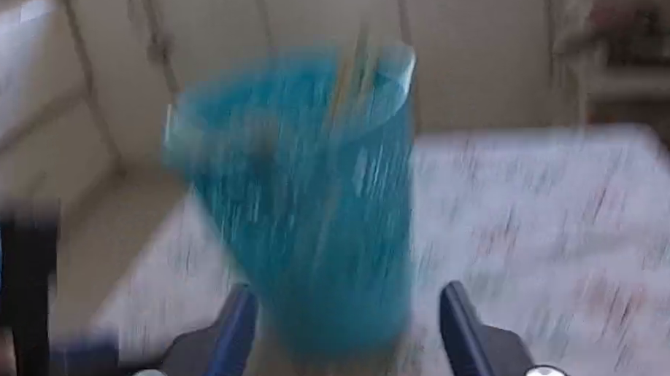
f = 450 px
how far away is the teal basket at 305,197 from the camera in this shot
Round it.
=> Approximately 20 cm.
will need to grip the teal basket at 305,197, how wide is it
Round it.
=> The teal basket at 305,197: about 11 cm.
